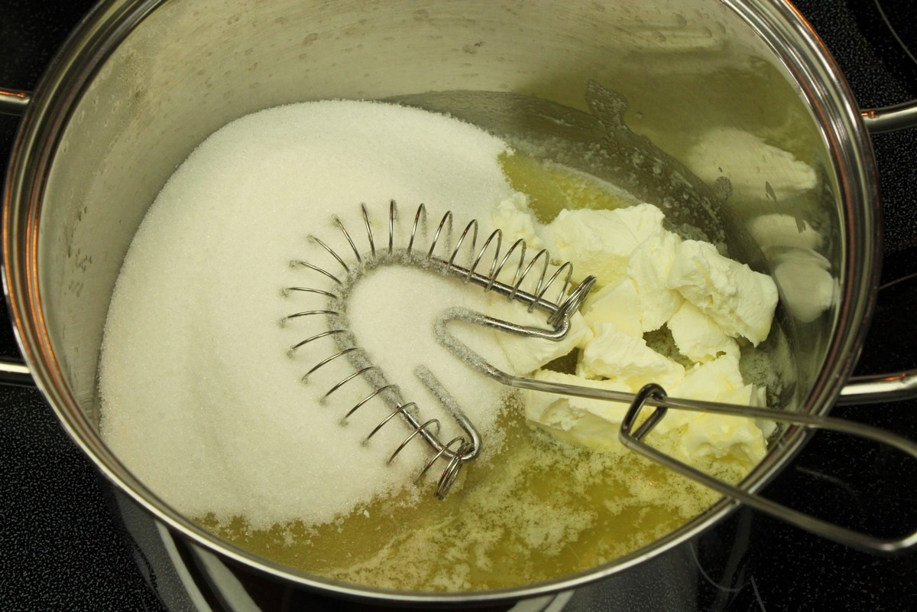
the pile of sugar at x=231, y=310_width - 11.6 centimeters
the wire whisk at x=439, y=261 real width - 7.2 centimeters
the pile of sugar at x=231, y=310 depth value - 30.8 centimeters
